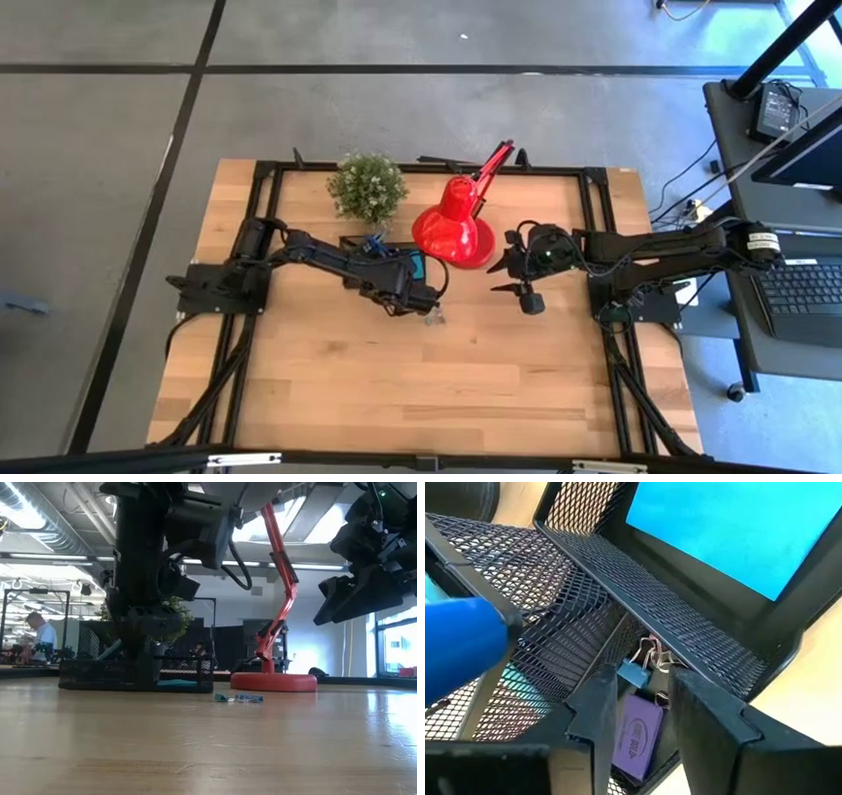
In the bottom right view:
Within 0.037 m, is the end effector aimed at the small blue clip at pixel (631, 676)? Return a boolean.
True

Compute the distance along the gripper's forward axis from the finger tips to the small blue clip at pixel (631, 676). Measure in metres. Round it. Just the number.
0.04

